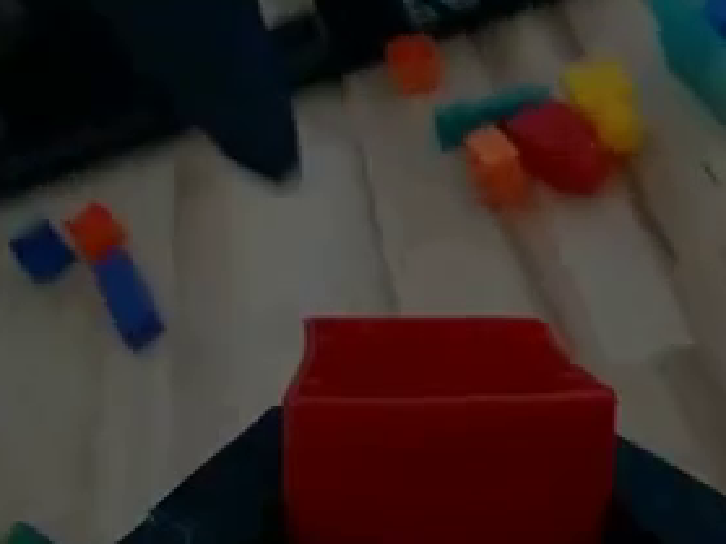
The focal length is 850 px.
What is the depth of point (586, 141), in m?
0.47
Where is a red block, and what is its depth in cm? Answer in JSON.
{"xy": [446, 506], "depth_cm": 7.9}
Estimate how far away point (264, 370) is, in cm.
47.1
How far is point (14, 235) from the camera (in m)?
0.63
